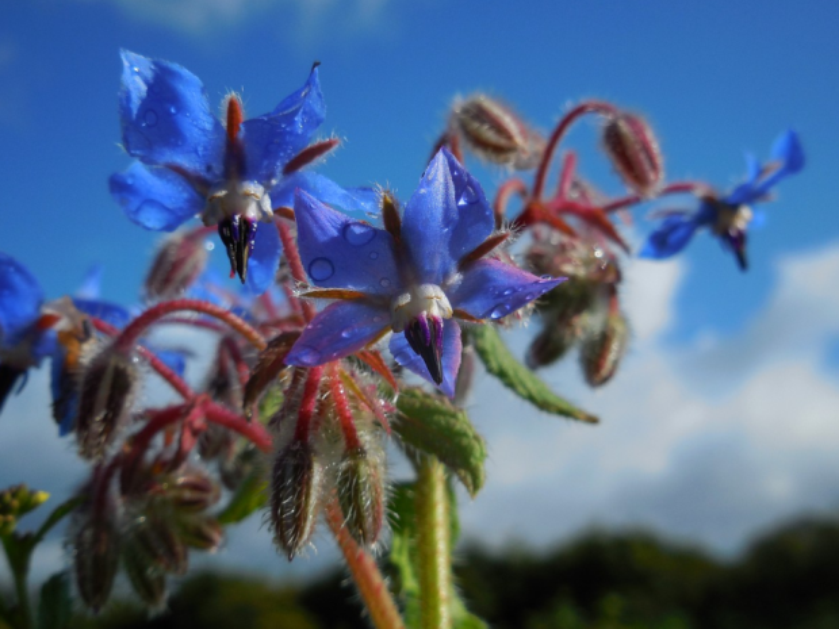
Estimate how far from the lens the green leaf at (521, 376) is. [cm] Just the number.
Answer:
15.2
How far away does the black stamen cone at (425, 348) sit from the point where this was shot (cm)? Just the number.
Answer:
11.2
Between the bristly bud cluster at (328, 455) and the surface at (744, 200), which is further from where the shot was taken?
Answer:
surface at (744, 200)
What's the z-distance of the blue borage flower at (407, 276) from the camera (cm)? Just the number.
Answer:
11.6
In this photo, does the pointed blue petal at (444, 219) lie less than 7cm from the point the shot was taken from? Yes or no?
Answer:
no
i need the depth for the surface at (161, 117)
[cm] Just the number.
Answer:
12.4
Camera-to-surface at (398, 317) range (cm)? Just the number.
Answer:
11.4
